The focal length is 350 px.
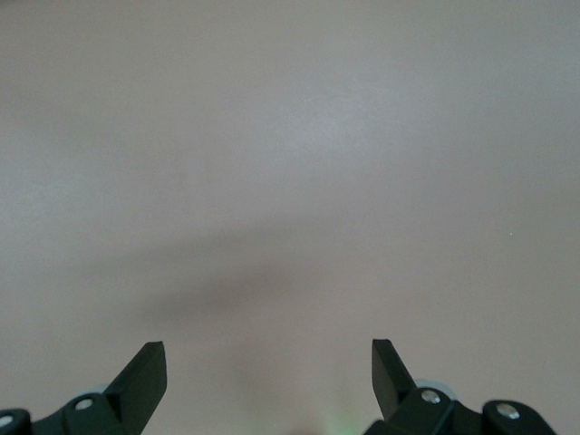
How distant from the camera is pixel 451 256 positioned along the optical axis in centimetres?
65.8

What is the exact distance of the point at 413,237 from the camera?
2.139 feet

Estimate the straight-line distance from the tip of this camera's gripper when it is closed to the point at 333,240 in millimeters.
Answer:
496

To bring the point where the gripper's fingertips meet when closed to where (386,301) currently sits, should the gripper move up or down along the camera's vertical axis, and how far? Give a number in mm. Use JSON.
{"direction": "down", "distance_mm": 98}

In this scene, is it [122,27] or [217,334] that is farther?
[217,334]

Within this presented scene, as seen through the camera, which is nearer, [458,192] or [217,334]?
[458,192]

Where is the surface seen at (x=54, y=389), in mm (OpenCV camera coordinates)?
(-478, 343, 700)

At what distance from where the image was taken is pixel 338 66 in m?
0.600

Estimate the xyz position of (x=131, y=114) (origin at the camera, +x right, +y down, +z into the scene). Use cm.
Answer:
(-28.2, -18.3, 61.2)

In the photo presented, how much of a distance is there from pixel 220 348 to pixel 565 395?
0.704 meters

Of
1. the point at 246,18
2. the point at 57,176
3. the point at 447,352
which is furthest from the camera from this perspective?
the point at 447,352

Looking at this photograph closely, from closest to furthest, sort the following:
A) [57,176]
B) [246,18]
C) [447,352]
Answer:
[246,18] < [57,176] < [447,352]

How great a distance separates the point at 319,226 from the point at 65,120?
0.488m

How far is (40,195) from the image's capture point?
63.4 centimetres

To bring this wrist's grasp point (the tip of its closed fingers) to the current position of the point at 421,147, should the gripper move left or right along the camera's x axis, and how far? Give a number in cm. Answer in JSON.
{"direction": "right", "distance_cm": 24.2}

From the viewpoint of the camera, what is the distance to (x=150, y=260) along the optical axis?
657 millimetres

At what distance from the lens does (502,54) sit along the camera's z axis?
0.598 metres

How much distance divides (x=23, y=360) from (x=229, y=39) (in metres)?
0.731

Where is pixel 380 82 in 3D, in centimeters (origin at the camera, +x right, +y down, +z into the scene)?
(15.2, -23.7, 60.5)

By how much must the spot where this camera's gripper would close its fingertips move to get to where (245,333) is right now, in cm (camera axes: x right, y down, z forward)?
(-8.1, 16.5, 52.0)

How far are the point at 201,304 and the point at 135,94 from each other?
0.398 meters

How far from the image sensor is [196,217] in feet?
2.112

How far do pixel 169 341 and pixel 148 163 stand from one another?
0.345 metres

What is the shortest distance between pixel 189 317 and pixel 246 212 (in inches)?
9.25

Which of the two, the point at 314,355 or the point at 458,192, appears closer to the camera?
the point at 458,192

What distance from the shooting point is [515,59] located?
1.965ft

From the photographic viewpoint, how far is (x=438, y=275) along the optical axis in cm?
66.4
